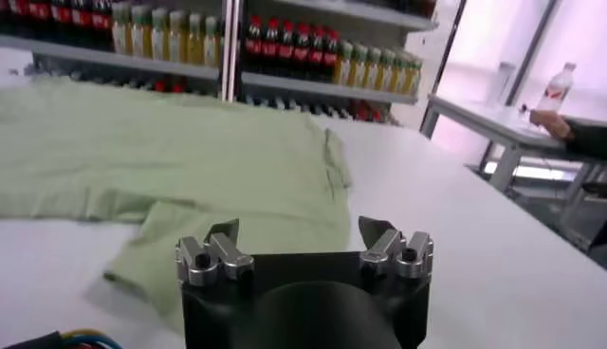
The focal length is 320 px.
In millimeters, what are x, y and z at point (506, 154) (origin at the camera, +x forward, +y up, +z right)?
(1019, 79, 652)

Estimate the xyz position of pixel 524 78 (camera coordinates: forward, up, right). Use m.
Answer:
(2.296, 0.737, 1.605)

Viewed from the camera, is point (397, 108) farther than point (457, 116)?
Yes

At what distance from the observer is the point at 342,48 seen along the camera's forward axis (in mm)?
1244

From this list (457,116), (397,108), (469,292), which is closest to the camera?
(469,292)

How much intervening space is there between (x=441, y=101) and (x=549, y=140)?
0.456 metres

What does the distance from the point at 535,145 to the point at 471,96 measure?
5.283 feet

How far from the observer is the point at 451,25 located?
140.0 centimetres

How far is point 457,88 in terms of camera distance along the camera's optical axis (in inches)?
91.96

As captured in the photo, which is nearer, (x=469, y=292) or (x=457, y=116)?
(x=469, y=292)

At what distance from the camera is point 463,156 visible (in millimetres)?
2619

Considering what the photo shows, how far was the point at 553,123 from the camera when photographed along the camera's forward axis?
1008mm

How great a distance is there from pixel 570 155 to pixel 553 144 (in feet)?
0.226

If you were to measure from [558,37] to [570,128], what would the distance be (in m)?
1.758

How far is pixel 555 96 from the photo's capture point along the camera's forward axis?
109.6 cm

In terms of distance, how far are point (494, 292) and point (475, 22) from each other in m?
2.364

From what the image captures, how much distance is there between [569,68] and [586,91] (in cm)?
186.5

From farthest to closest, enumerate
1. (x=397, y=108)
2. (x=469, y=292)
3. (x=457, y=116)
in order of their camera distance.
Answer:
(x=397, y=108), (x=457, y=116), (x=469, y=292)

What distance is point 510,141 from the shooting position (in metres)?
0.995

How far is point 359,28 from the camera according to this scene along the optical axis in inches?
56.56

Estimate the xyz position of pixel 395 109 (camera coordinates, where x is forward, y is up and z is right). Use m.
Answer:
(1.663, 0.364, 0.465)

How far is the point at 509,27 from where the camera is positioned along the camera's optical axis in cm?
216.5
